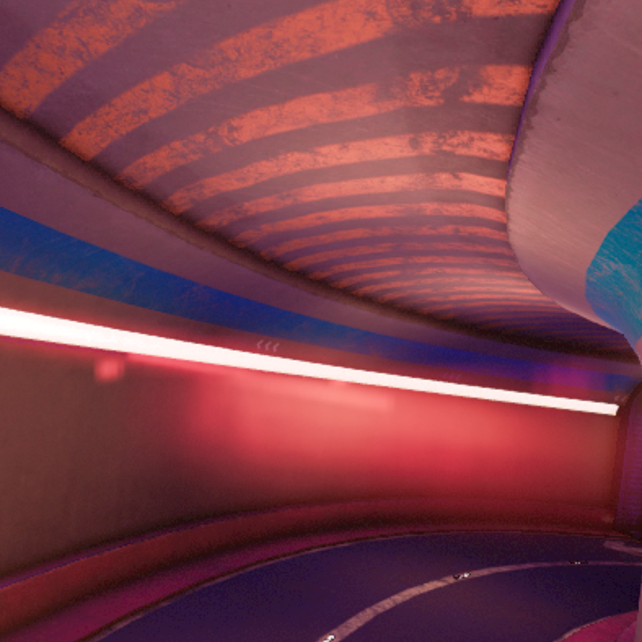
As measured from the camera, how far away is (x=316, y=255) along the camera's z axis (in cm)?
1838

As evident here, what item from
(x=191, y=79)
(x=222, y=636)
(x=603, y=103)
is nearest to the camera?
(x=603, y=103)

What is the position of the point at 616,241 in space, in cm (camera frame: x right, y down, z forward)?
(437, -112, 890)

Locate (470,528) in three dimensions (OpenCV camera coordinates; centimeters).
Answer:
(851, 1233, 3116)

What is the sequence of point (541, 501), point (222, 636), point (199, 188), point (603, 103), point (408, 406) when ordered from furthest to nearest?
point (541, 501), point (408, 406), point (222, 636), point (199, 188), point (603, 103)

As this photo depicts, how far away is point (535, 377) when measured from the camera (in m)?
35.8

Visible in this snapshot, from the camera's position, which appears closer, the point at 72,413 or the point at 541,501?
the point at 72,413

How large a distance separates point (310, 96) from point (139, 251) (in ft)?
24.1

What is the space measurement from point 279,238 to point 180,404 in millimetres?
7411

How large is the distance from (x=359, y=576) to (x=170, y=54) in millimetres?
19571

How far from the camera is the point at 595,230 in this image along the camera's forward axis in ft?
29.5

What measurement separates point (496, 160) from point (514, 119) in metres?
1.44

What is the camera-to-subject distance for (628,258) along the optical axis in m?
9.17

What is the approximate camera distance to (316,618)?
16.2 meters

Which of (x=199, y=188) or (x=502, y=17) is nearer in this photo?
(x=502, y=17)

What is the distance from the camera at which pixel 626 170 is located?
6.96m

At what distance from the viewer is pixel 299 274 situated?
2001cm

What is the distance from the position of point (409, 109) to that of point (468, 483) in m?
29.9

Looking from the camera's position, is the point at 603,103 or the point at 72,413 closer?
the point at 603,103

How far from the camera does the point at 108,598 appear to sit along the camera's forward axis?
572 inches

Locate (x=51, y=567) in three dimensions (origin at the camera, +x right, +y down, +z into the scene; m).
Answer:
(-7.68, 7.04, 13.22)

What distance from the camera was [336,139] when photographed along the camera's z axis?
1003cm

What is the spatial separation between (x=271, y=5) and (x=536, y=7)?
2.90m
